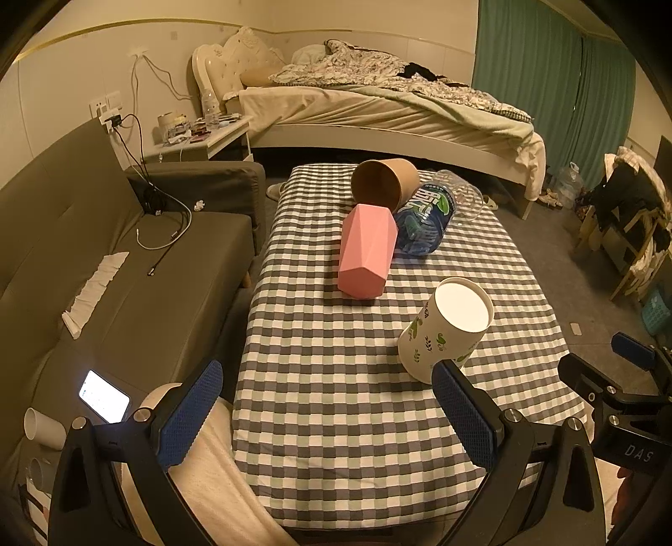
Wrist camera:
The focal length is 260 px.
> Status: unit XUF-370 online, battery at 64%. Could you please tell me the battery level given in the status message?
The battery level is 64%.
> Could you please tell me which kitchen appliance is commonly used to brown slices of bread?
A toaster
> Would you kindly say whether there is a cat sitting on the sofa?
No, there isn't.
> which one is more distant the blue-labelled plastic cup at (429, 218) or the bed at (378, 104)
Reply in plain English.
The bed is the farther one.
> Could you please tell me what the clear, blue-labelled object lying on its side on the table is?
A plastic bottle
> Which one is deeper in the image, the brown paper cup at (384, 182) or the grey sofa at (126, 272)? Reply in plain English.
It would be the grey sofa.
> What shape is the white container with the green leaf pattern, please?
It is roughly cylindrical, with a round top.
